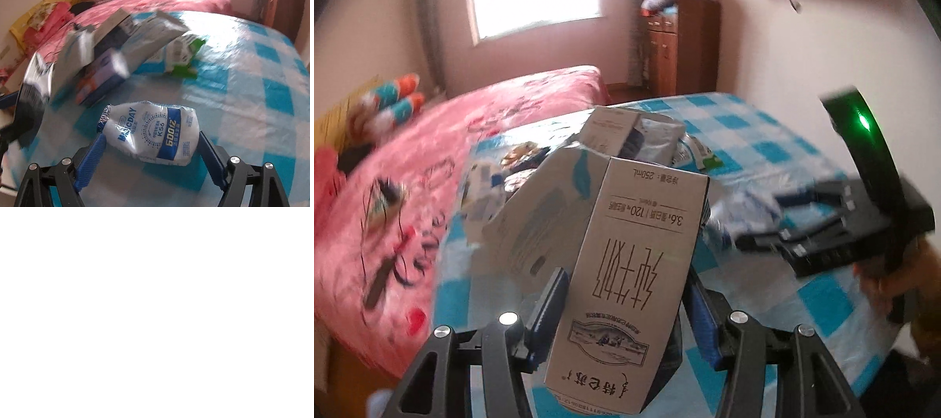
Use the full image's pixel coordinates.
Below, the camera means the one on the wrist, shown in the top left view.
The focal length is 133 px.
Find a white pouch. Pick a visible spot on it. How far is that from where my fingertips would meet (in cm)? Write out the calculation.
Where the fingertips would meet: pixel (153, 135), depth ≈ 12.9 cm
White pouch: pixel (151, 130), depth ≈ 10.2 cm
Ahead = object depth − fingertip depth = 10.2 − 12.9 = -2.7 cm
Right of the fingertips ≈ -0.2 cm
Down from the fingertips ≈ -1.1 cm
Distance = √(ahead² + right² + down²) = √((-2.7)² + (-0.2)² + (-1.1)²) = 2.9 cm
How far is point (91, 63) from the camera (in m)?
0.156
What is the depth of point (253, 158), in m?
0.092
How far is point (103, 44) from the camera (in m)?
0.159
